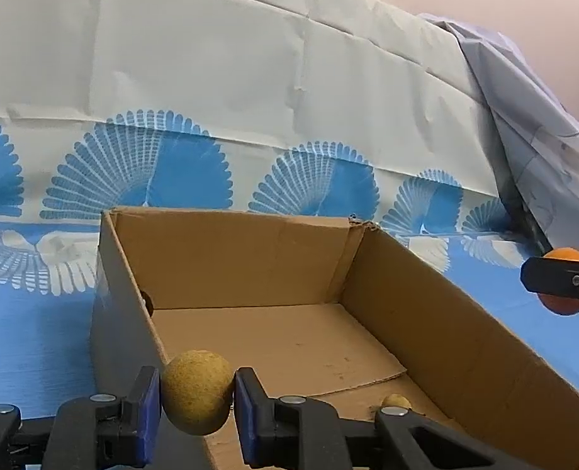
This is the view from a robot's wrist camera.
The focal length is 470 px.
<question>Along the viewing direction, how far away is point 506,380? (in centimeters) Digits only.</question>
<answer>34.9</answer>
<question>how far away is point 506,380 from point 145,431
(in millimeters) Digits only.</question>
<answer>342</answer>
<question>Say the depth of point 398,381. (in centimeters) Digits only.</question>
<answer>43.0</answer>
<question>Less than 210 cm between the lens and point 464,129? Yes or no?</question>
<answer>Yes.</answer>
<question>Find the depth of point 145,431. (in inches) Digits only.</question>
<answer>3.8</answer>
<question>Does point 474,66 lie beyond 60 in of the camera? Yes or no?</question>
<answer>No.</answer>
